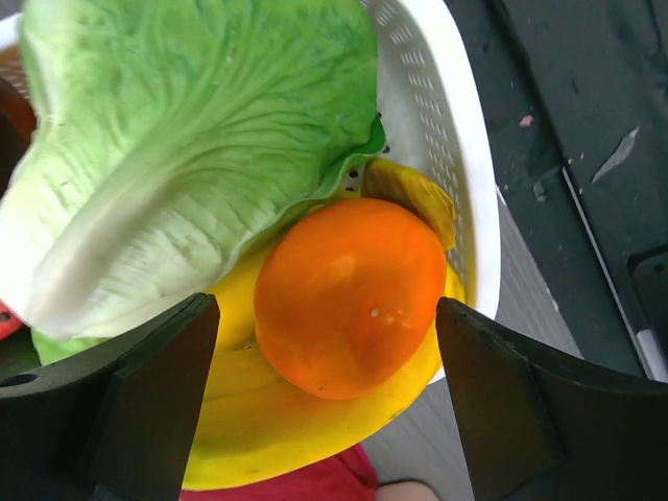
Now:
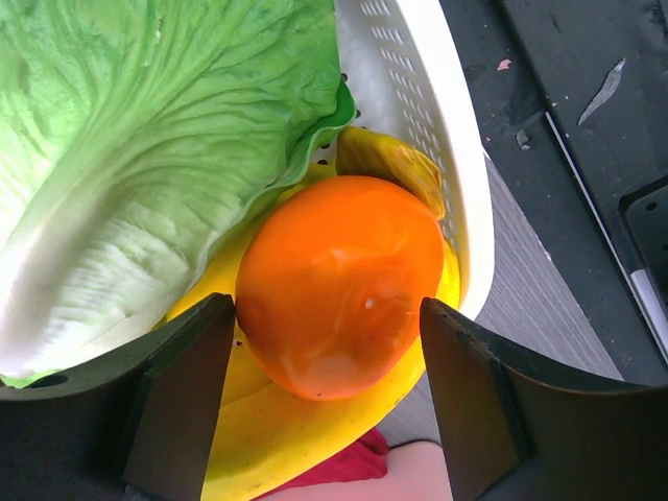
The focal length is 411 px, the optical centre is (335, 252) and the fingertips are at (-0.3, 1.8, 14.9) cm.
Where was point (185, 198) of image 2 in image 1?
[228, 199]
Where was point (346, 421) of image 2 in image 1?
[343, 427]
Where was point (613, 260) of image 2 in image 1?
[619, 318]
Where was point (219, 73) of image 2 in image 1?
[273, 97]
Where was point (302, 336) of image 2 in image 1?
[308, 334]
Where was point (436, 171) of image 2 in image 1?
[451, 205]
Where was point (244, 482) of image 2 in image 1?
[243, 466]
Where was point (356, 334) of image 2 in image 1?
[361, 337]
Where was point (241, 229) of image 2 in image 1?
[271, 233]
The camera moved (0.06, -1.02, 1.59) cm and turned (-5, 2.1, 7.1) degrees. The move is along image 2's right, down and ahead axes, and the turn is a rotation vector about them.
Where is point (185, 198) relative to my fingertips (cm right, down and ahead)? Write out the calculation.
Same point in image 1: (228, 199)
Lens distortion: small
Corrected for the turn = (228, 199) rotated by (5, -2.1, -7.1) degrees = (202, 176)
Parallax in y = 176 - 198 = -22 px
Pixels from centre = 176 - 252 = -76 px
Depth = (focal length * move down - pixels from centre * move ahead) / parallax = (411 * (-1.02) - (-76) * 1.59) / (-22) = (-419.22 - (-120.84)) / (-22) = -298.38 / (-22) = 13.6 cm
Right of the camera = (x - centre x) * depth / focal length = (185 - 335) * 13.6 / 411 = -5.0 cm
Down from the camera = (y - centre y) * depth / focal length = (198 - 252) * 13.6 / 411 = -1.8 cm
From the fingertips = (right, down, depth) - fingertips = (-5.0, -1.8, 13.6) - (-0.3, 1.8, 14.9) = (-4.7, -3.6, -1.3) cm
If I closed now, would that point be between the fingertips? no
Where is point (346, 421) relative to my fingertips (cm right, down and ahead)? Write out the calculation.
Same point in image 1: (343, 427)
Lens distortion: small
Corrected for the turn = (343, 427) rotated by (5, -2.1, -7.1) degrees = (347, 385)
Parallax in y = 385 - 421 = -36 px
Pixels from centre = 385 - 252 = 133 px
Depth = (focal length * move down - pixels from centre * move ahead) / parallax = (411 * (-1.02) - 133 * 1.59) / (-36) = (-419.22 - 211.47) / (-36) = -630.69 / (-36) = 17.5 cm
Right of the camera = (x - centre x) * depth / focal length = (346 - 335) * 17.5 / 411 = 0.5 cm
Down from the camera = (y - centre y) * depth / focal length = (421 - 252) * 17.5 / 411 = 7.2 cm
From the fingertips = (right, down, depth) - fingertips = (0.5, 7.2, 17.5) - (-0.3, 1.8, 14.9) = (0.8, 5.4, 2.6) cm
If I closed now, would that point be between the fingertips? no
